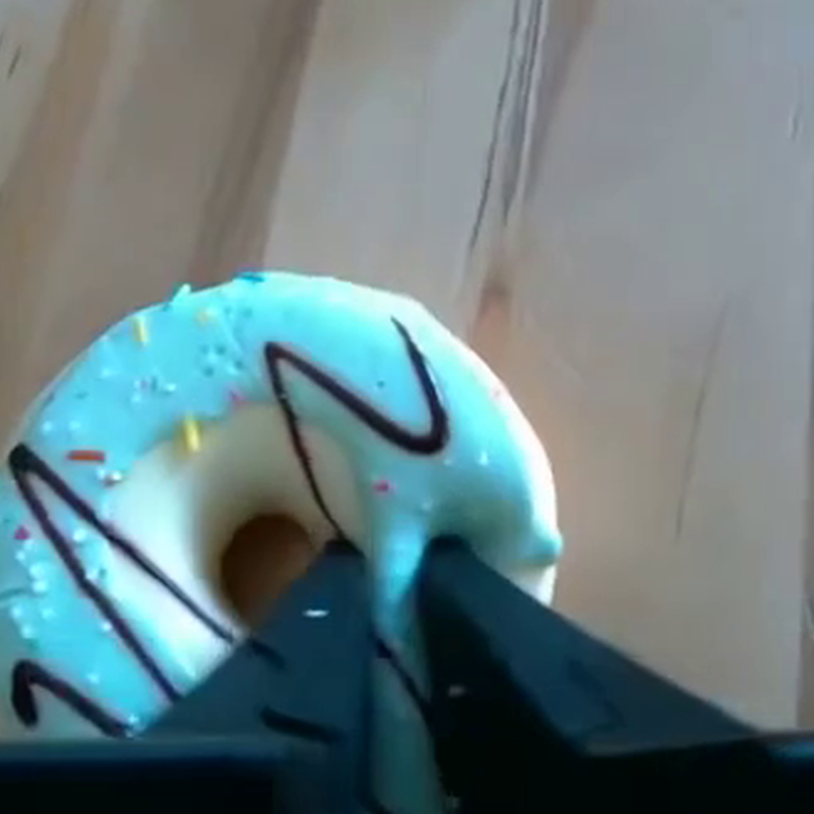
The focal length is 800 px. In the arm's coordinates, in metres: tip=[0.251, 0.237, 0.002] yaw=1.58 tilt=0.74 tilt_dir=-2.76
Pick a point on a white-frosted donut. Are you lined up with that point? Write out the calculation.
White-frosted donut: pixel (263, 518)
Where the gripper would land, going straight down: (423, 583)
Offset right in the picture ≈ -0.016 m
Offset up in the picture ≈ 0.006 m
Picture right, in the arm's axes = (cos(yaw), sin(yaw)) = (cos(1.58), sin(1.58)) = (-0.009, 1.000)
Picture up, in the arm's axes = (-sin(yaw), cos(yaw)) = (-1.000, -0.009)
Move = offset right × picture right + offset up × picture up = -0.016 × (-0.009, 1.000) + 0.006 × (-1.000, -0.009) = (-0.006, -0.016) m
Goal = tip + move = (0.251, 0.237) + (-0.006, -0.016) = (0.245, 0.221) m
Distance to move = √((-0.006)² + (-0.016)²) = 0.017 m
Lined up (within 0.02 m)? 0.017 < 0.02, so yes
